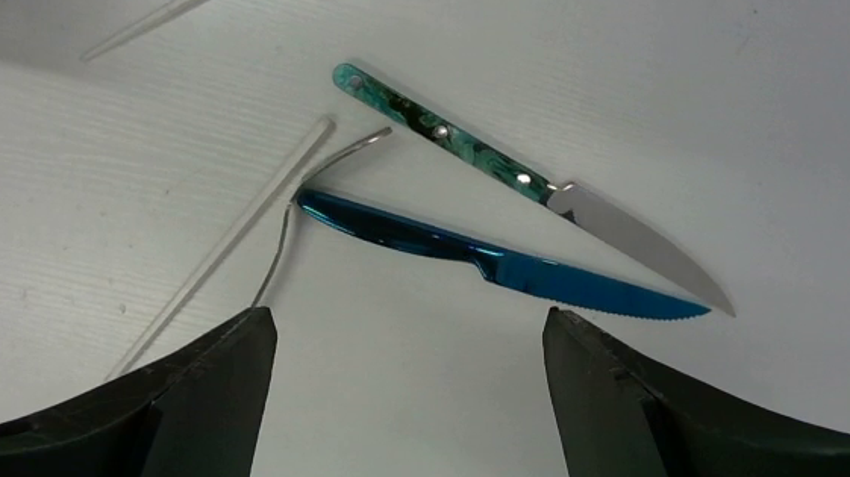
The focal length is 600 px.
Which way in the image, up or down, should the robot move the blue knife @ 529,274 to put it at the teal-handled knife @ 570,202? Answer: up
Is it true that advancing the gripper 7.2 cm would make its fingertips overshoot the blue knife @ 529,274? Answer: no
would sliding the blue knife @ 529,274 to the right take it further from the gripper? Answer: yes
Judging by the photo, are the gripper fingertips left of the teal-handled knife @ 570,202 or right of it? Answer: left
